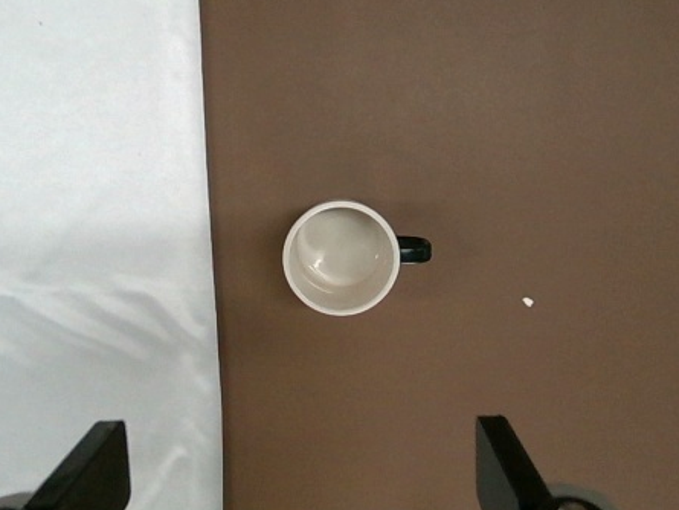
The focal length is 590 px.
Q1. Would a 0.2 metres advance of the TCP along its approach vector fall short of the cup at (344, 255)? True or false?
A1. True

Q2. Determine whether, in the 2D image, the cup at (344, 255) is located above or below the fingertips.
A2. Above

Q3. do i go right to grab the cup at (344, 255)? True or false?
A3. True

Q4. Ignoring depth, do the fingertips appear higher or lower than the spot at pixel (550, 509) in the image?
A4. Higher

